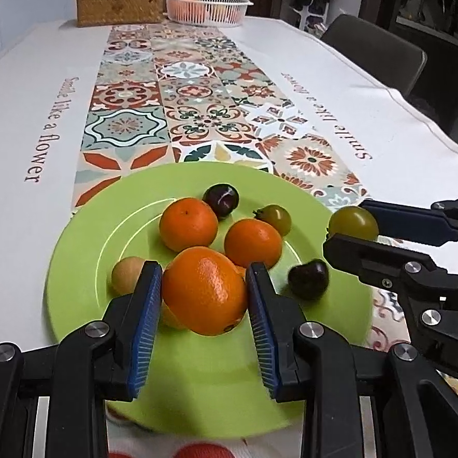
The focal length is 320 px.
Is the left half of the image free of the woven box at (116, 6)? no
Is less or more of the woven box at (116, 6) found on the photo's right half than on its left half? less
